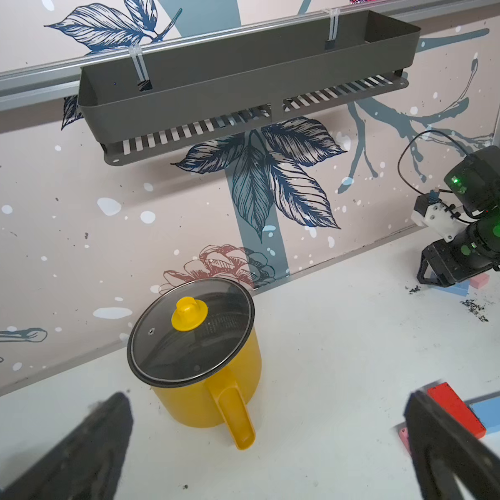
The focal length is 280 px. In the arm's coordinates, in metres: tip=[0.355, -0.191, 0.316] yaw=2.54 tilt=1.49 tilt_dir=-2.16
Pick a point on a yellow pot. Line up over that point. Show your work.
Yellow pot: pixel (206, 389)
Going straight down, the gripper lands: below the image
Error right in the image ≈ -0.101 m
Error up in the image ≈ 0.138 m
Image right, in the arm's axes = (cos(yaw), sin(yaw)) = (cos(2.54), sin(2.54)) = (-0.824, 0.566)
Image up, in the arm's axes = (-sin(yaw), cos(yaw)) = (-0.566, -0.824)
Move = error right · image right + error up · image up = -0.101 · (-0.824, 0.566) + 0.138 · (-0.566, -0.824) = (0.005, -0.171) m
Target = tip + move = (0.355, -0.191) + (0.005, -0.171) = (0.360, -0.362) m
Length of the move = √(0.005² + (-0.171)²) = 0.171 m
Lined up before the move (within 0.02 m)? 0.171 ≥ 0.02, so no
